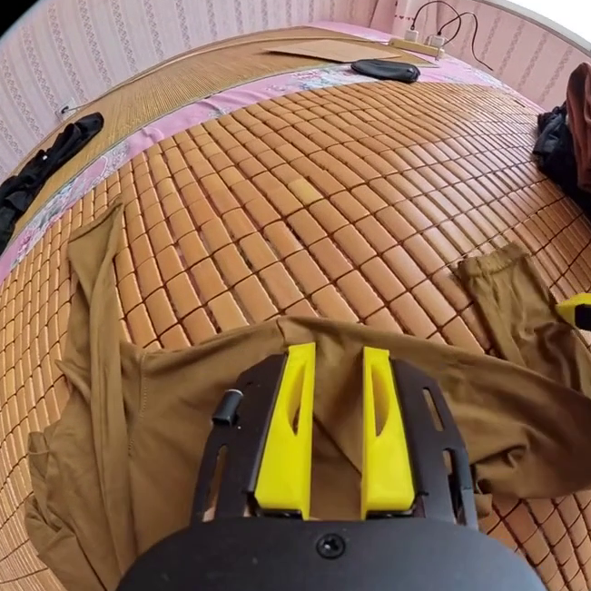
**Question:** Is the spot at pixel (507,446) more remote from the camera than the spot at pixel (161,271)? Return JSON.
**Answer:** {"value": false}

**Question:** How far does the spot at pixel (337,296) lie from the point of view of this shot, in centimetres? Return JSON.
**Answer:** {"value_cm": 20.1}

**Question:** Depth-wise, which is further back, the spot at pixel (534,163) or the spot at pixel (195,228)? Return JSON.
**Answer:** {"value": "spot at pixel (534,163)"}

